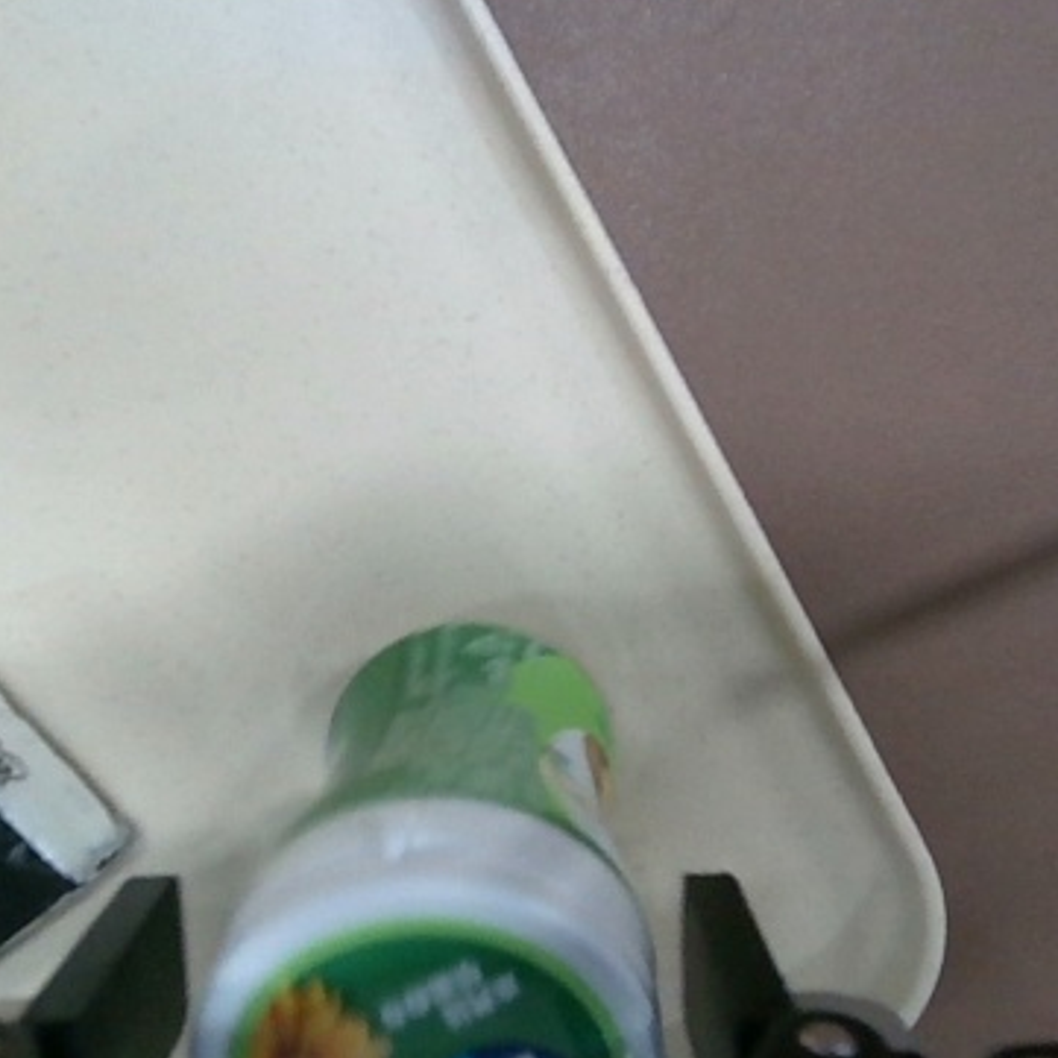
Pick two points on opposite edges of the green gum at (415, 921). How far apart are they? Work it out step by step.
True size ≈ 4.7 cm
Edges: (230, 921), (646, 921)
Size in the image = 646 − 230 = 416 px
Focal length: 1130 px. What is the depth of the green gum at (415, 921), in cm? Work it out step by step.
Depth = focal length × true size ÷ size in the image = 1130 × 4.7 ÷ 416 = 12.8 cm
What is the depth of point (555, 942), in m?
0.12
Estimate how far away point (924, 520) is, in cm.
20.0
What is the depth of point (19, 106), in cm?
19.4
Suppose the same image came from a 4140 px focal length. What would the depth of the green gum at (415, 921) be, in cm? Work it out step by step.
Depth = focal length × true size ÷ size in the image = 4140 × 4.7 ÷ 416 = 46.8 cm
